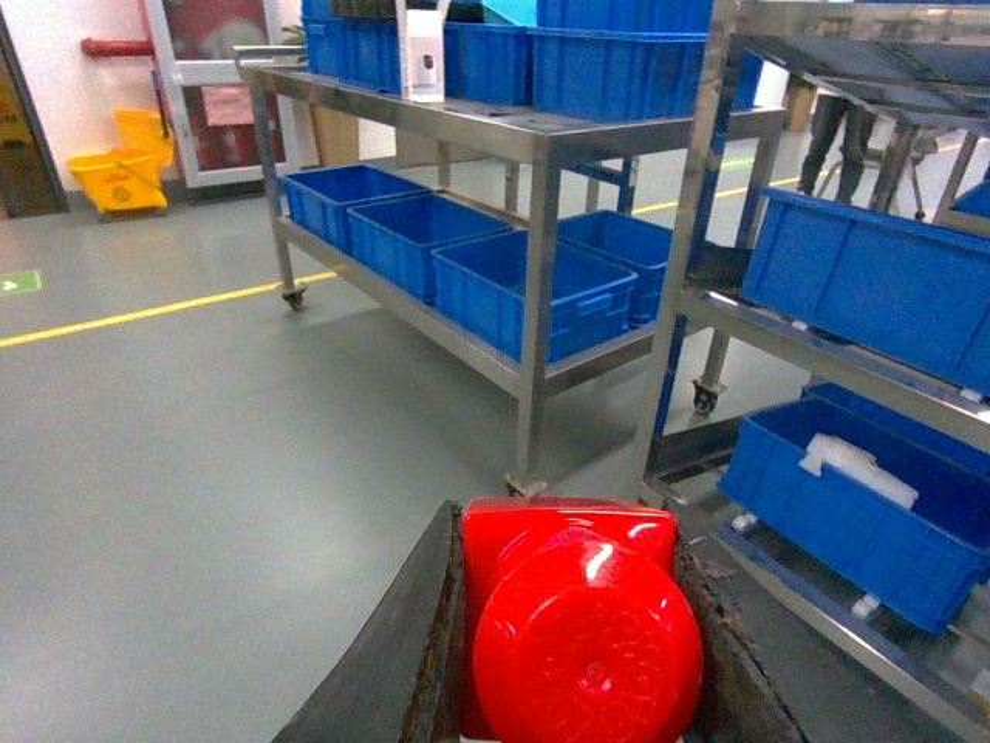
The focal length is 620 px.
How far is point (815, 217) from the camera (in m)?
0.913
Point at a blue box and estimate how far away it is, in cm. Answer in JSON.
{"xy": [919, 558], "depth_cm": 97.5}
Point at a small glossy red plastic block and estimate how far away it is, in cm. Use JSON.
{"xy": [582, 627], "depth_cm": 6.9}
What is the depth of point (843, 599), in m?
1.138
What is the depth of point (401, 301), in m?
1.706
